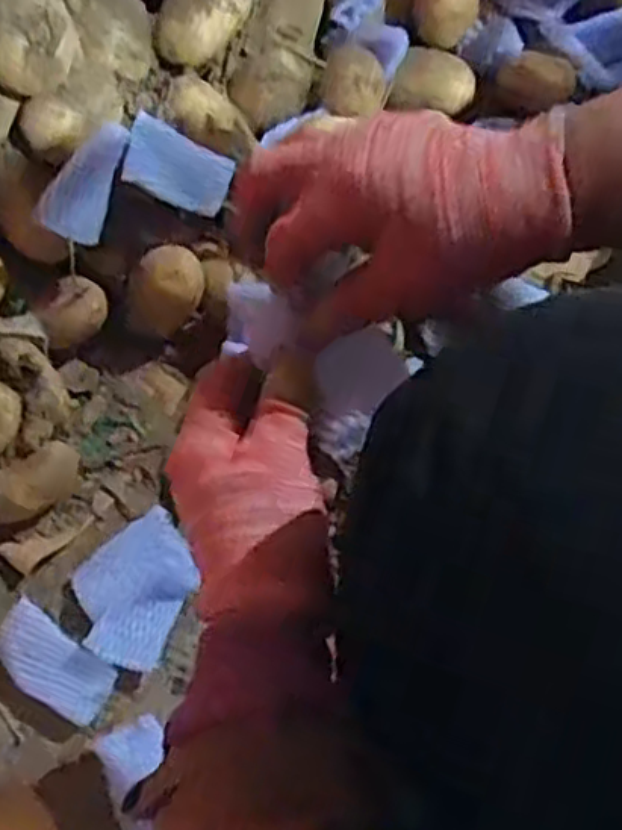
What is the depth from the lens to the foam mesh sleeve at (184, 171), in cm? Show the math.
Edges: (128, 144), (227, 196)
Physical size across the line of sight ≈ 9.0 cm
Size in pixels = √((227 − 128)² + (196 − 144)²) = 112 px
Focal length ≈ 930 px
Distance from the camera = focal length × physical size / size in pixels = 930 × 9.0 / 112 = 74.7 cm
